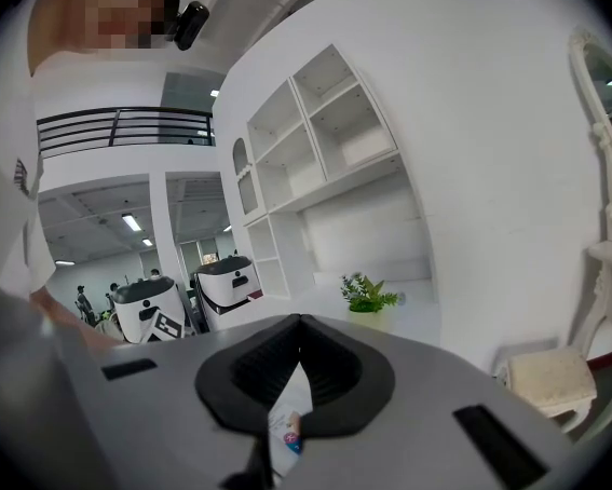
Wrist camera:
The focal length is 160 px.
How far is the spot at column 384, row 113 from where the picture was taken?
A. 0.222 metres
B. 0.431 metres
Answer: B
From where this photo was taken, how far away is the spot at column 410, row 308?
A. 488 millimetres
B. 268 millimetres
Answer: A
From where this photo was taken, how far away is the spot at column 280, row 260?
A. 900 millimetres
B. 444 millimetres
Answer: A
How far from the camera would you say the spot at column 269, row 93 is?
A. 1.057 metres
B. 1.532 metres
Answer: A
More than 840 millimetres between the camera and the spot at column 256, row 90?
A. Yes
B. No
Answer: A
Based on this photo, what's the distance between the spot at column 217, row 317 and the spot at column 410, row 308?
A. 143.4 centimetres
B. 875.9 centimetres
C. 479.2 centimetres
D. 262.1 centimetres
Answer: A
